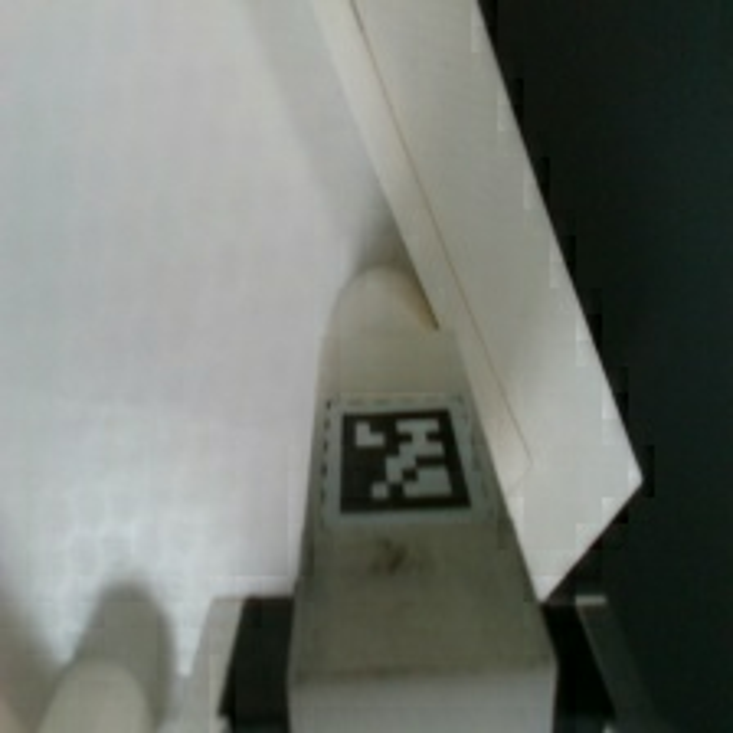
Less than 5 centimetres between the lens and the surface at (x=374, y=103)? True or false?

False.

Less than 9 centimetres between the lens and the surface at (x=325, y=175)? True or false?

False.

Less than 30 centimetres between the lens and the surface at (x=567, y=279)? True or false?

True.

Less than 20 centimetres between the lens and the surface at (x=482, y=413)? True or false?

True.

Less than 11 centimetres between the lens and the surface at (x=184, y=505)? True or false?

False.

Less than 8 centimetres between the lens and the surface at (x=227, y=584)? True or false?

False.

